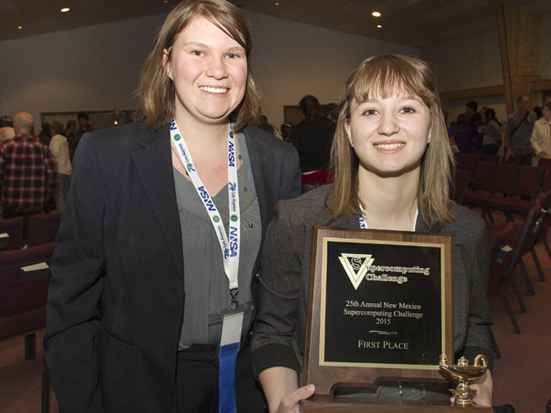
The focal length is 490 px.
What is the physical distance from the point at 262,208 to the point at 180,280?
351 mm

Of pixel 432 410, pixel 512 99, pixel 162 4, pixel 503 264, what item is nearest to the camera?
pixel 432 410

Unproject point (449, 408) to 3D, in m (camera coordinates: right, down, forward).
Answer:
(0.38, 0.44, 1.07)

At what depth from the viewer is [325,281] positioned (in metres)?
1.19

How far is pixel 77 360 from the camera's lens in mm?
1464

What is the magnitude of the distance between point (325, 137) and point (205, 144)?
443cm

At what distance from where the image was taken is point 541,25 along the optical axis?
1342 centimetres

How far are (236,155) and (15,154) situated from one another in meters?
5.30

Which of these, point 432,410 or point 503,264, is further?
point 503,264

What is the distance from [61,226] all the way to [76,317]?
0.27 m

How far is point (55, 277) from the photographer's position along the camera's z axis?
4.75 feet

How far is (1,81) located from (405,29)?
13.7 m

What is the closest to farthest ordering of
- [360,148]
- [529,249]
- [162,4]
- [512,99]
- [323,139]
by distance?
1. [360,148]
2. [529,249]
3. [323,139]
4. [512,99]
5. [162,4]

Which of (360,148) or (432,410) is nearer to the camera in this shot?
(432,410)

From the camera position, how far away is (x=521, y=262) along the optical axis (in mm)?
4914

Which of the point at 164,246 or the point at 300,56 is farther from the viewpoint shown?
the point at 300,56

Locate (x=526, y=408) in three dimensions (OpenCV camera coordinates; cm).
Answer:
(159, 128, 309)

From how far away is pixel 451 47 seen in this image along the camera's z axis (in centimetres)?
1752

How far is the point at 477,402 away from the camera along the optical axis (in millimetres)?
1260

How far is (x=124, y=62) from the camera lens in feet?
55.4

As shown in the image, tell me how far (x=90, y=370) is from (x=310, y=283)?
0.76 m

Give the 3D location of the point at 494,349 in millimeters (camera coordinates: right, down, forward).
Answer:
(1651, 1077, 3683)

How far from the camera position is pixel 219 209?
153 centimetres
